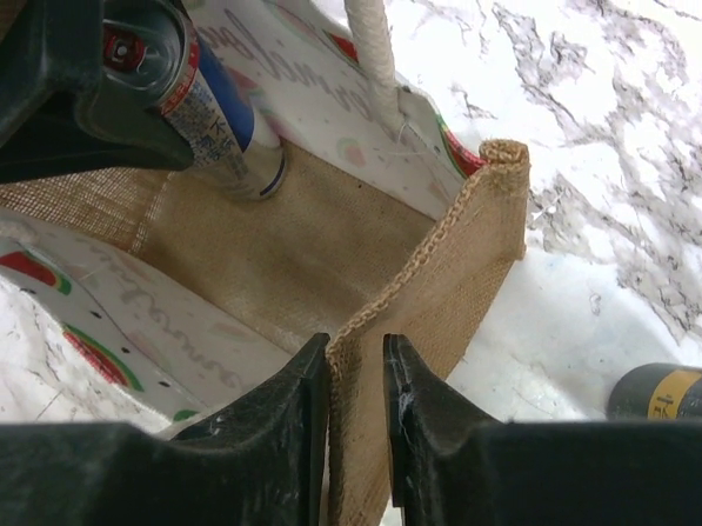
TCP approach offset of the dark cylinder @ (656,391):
0.01m
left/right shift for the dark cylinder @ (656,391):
0.13m right
